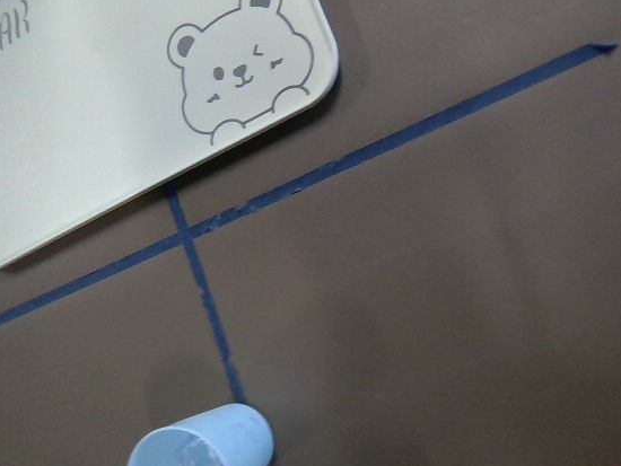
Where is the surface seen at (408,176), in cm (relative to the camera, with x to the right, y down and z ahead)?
(6.7, -3.9, 35.7)

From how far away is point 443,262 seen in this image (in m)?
0.349

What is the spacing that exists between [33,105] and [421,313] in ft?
1.217

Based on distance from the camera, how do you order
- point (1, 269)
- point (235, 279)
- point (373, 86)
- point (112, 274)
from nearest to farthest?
1. point (373, 86)
2. point (235, 279)
3. point (112, 274)
4. point (1, 269)

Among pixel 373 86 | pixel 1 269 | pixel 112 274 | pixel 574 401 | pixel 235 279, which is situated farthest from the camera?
pixel 1 269

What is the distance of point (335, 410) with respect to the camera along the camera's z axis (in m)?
0.372

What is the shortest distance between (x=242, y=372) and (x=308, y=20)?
0.264m

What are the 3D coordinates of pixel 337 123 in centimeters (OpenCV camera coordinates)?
(1.9, -7.8, 37.4)

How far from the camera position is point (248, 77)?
1.291ft

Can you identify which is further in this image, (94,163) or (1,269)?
(1,269)

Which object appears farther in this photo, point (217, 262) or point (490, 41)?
point (217, 262)

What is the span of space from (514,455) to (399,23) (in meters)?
0.299

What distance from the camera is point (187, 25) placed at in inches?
16.18

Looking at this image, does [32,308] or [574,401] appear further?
[32,308]

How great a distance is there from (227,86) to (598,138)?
10.20 inches

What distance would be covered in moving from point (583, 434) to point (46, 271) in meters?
0.431

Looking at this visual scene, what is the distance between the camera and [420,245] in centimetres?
35.4

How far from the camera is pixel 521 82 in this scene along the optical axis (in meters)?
0.335

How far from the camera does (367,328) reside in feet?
1.197

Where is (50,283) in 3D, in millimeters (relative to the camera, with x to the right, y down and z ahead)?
(-224, 44, 453)

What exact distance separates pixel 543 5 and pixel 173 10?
0.270m

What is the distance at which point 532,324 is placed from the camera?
0.331 metres

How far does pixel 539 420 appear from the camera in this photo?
329mm
